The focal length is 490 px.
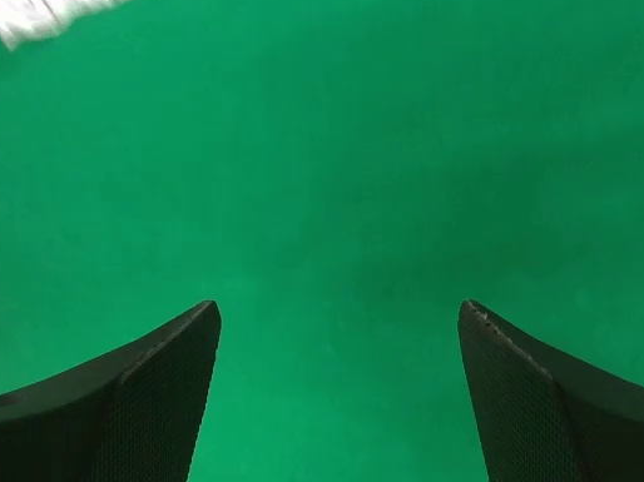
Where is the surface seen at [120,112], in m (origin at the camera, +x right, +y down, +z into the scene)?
(-0.123, -0.079, 0.306)

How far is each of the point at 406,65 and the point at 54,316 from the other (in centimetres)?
29.3

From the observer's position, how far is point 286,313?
0.284 metres

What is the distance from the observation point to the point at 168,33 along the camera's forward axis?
286 mm

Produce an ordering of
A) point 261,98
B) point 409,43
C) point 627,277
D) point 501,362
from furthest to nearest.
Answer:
point 261,98
point 409,43
point 627,277
point 501,362

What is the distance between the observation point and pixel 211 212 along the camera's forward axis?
11.53 inches

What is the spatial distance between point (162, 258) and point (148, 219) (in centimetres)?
2.6

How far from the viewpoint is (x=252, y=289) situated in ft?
0.952

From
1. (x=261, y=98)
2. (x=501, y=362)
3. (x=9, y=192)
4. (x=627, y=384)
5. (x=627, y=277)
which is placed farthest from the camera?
(x=9, y=192)

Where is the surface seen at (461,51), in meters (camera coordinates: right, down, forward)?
(0.066, -0.089, 0.228)

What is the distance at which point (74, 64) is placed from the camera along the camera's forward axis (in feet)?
1.032

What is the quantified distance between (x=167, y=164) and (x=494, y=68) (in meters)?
0.191

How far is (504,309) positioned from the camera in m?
0.239

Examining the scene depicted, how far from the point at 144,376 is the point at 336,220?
0.178 m

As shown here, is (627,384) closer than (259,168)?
Yes

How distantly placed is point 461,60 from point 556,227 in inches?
3.54

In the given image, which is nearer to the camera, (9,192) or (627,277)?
(627,277)

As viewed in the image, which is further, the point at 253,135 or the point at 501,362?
the point at 253,135

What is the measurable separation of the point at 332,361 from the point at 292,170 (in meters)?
0.109

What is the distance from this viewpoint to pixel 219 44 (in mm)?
274

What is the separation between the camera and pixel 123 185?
314 mm

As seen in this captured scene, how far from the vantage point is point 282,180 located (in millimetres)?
273

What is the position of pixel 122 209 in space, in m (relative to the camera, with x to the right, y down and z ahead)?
(-0.127, -0.020, 0.317)
